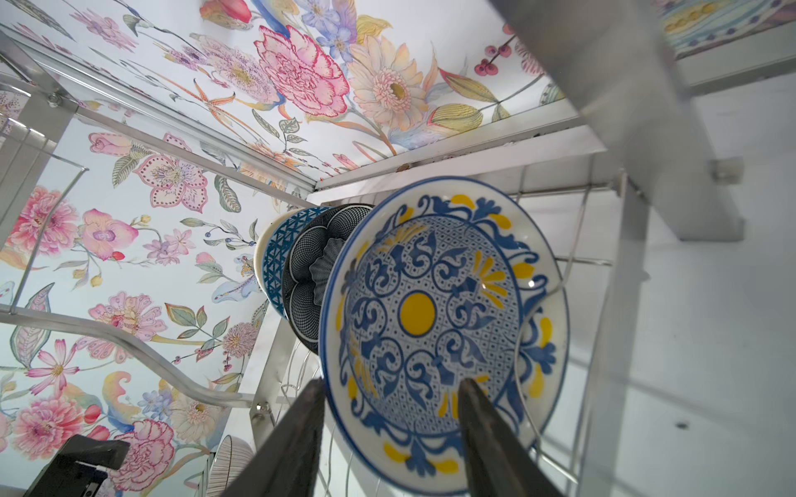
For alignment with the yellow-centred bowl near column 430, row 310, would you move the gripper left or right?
right
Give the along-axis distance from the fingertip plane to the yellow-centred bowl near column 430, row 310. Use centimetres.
4.8 cm
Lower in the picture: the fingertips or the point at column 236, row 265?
the fingertips
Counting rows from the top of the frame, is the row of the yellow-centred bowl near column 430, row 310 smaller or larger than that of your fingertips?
smaller
